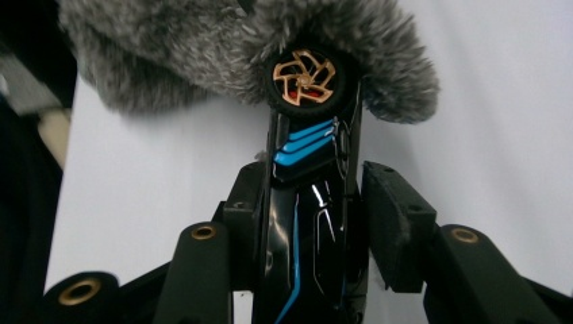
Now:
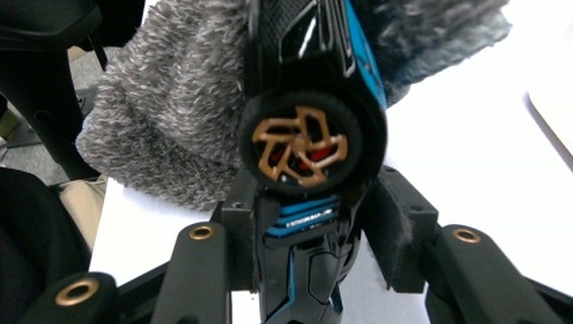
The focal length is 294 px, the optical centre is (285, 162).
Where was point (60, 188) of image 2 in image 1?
[38, 118]
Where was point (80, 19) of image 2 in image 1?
out of view
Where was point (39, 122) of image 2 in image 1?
[7, 38]
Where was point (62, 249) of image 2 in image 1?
[44, 194]
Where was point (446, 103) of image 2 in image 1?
[501, 47]
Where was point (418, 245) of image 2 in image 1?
on the gripper
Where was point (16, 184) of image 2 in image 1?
out of view
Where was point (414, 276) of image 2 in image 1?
on the gripper
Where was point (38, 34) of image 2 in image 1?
out of view
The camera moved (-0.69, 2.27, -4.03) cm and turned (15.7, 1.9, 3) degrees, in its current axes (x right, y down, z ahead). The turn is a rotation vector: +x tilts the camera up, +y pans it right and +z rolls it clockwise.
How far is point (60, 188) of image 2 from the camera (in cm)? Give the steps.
In image 1: (38, 118)
Lens distortion: small
Without the rotation = (38, 118) rotated by (-15.7, -1.9, -3) degrees = (20, 213)
Parallax in x = 20 - 60 = -40 px
Pixels from centre = 20 - 285 = -265 px
Depth = (focal length * move right - pixels from centre * move ahead) / parallax = (294 * (-0.69) - (-265) * (-4.03)) / (-40) = (-202.86 - 1067.95) / (-40) = -1270.81 / (-40) = 31.8 cm
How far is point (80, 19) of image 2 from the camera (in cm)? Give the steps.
In image 1: out of view, so can't triangulate
Depth: about 29.2 cm
